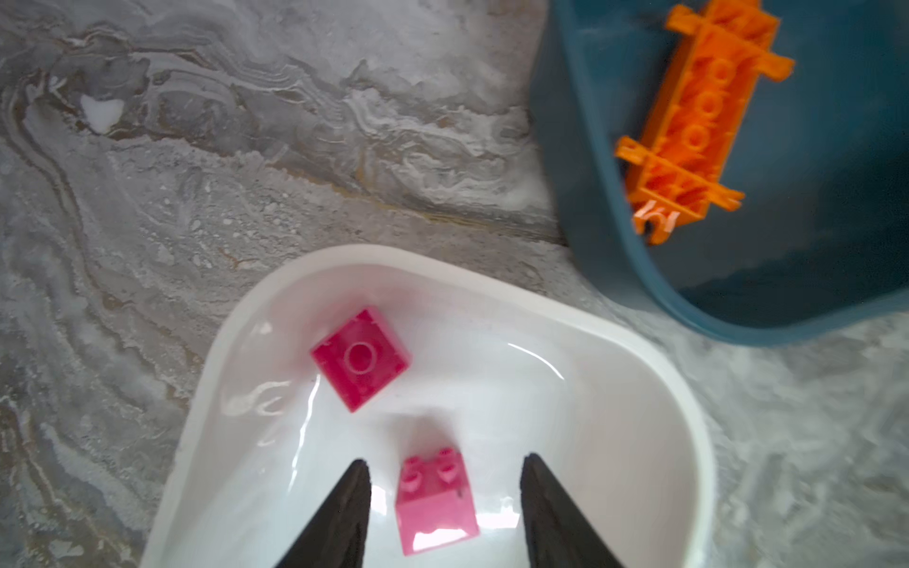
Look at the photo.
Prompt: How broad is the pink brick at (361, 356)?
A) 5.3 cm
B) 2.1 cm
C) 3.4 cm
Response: C) 3.4 cm

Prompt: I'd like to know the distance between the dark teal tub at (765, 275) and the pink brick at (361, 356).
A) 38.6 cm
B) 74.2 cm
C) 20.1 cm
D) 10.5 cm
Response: C) 20.1 cm

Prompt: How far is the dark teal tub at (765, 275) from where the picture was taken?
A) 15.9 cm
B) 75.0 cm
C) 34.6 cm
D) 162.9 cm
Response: A) 15.9 cm

